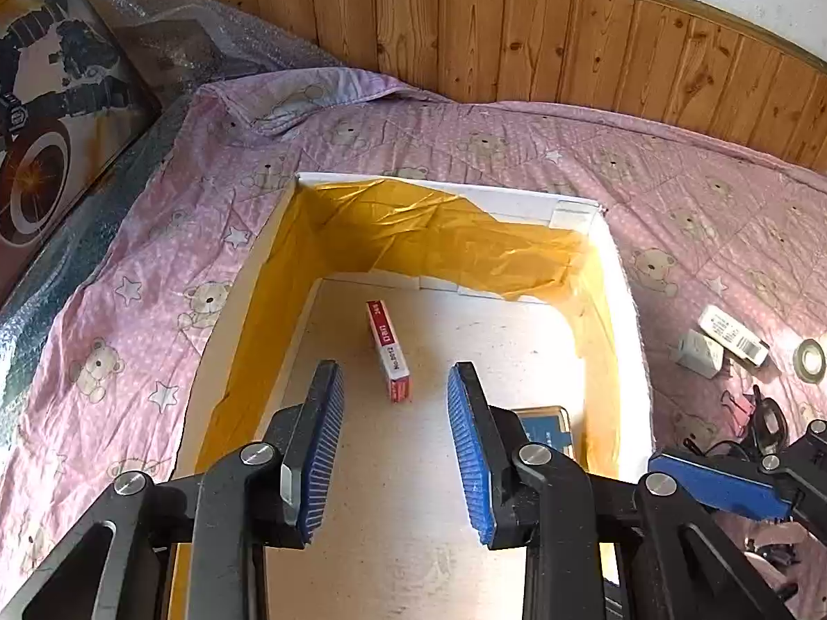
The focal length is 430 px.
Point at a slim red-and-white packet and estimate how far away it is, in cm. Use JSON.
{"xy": [392, 357], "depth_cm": 29.5}
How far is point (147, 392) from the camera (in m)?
0.31
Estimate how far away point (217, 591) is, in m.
0.04
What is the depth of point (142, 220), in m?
0.43
